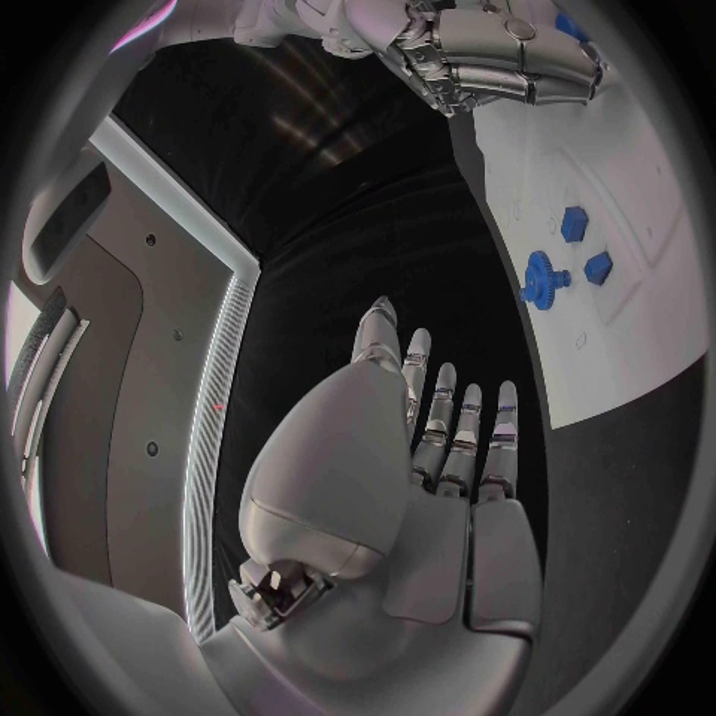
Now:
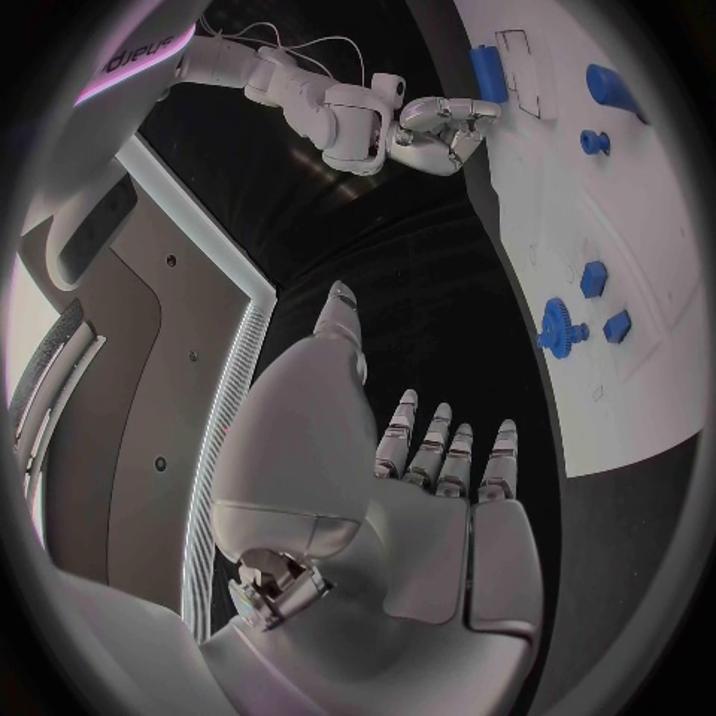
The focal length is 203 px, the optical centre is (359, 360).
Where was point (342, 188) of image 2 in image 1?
[324, 154]
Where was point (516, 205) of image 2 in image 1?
[501, 162]
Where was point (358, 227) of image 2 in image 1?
[342, 193]
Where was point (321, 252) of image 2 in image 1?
[304, 220]
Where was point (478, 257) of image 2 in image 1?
[463, 221]
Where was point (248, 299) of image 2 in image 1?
[231, 272]
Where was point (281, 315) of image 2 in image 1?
[265, 286]
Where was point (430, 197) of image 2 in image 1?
[415, 162]
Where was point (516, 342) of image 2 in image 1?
[502, 305]
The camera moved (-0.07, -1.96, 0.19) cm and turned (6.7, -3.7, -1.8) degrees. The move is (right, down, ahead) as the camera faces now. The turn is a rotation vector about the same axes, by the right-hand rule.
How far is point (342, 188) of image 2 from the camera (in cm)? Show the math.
Same point in image 1: (324, 154)
Lens distortion: too large to triangulate
Depth ≈ 101.5 cm
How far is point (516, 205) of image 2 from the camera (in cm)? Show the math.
Same point in image 1: (501, 162)
Lens distortion: too large to triangulate
Depth ≈ 20.2 cm
